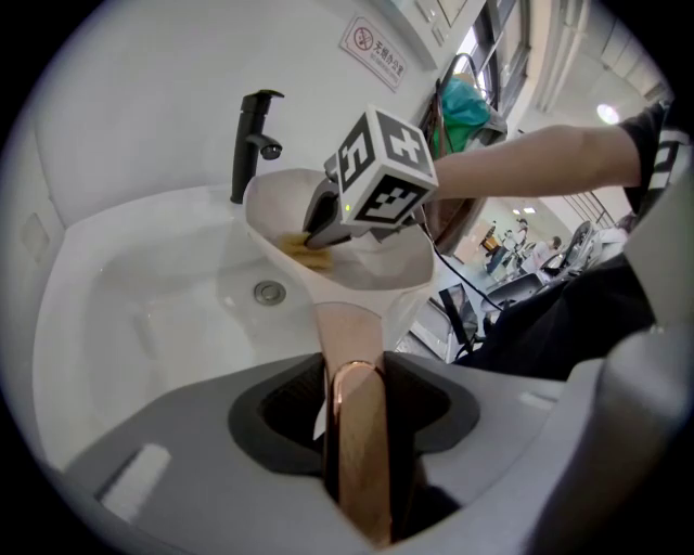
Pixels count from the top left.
<question>Give me the range from the camera to pixel [420, 182].</question>
<answer>~0.111 metres.</answer>
<question>For this photo, is pixel [488, 211] or pixel [256, 319] closer to the camera?</question>
<answer>Pixel [256, 319].</answer>
<question>depth from camera for pixel [235, 279]</question>
<answer>~0.277 metres.</answer>
<question>Tell which is farther away: pixel [285, 190] or pixel [444, 315].</question>
<answer>Pixel [444, 315].</answer>
<question>At what distance from the camera does pixel [294, 234] appear?</question>
<answer>~0.231 metres.</answer>
